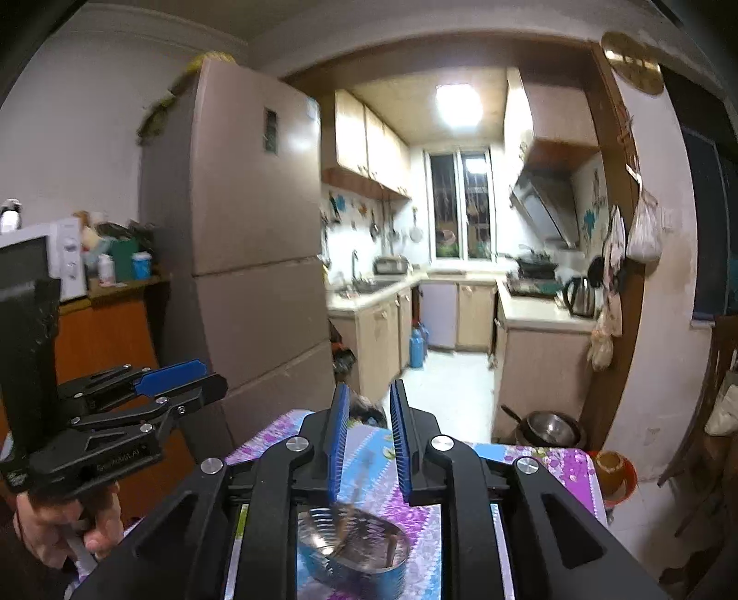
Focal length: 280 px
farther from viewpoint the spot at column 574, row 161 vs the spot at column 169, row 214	spot at column 574, row 161
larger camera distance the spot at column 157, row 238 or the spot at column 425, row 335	spot at column 425, row 335
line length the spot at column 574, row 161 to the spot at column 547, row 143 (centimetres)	34.9
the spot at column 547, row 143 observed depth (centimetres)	99.2
